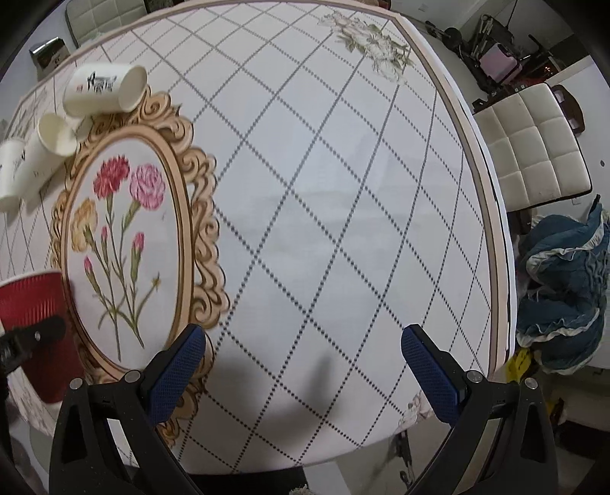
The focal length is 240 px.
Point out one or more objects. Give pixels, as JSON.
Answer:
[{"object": "cream chair", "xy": [534, 152]}]

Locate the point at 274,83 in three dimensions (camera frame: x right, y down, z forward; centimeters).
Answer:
(-3.0, -18.4, 19.5)

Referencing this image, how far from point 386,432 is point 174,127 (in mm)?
386

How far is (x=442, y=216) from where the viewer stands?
21.9 cm

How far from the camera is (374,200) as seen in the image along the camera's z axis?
0.671ft

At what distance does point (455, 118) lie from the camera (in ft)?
0.785

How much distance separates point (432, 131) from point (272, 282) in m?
0.258

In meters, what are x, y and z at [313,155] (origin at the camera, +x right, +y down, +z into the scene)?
(0.009, -0.093, 0.197)

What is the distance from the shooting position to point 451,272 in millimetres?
217

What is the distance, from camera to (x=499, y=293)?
23.2cm

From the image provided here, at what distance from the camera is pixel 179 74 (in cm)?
17.7

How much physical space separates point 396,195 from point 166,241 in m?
0.211

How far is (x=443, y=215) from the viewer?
0.219 m

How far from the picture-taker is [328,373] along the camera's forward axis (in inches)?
7.40

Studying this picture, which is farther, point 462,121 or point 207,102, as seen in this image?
point 462,121

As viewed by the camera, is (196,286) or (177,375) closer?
(177,375)

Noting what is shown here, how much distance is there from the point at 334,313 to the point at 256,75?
255 mm

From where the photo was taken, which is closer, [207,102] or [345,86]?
[207,102]
